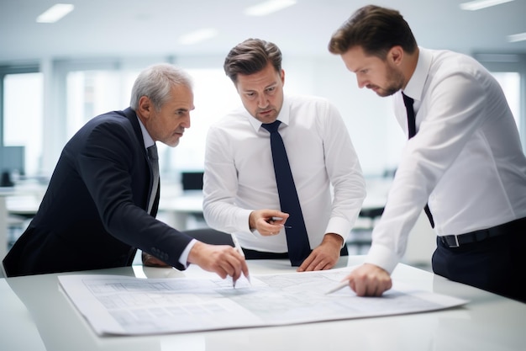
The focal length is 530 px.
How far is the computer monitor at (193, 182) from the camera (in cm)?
664.8
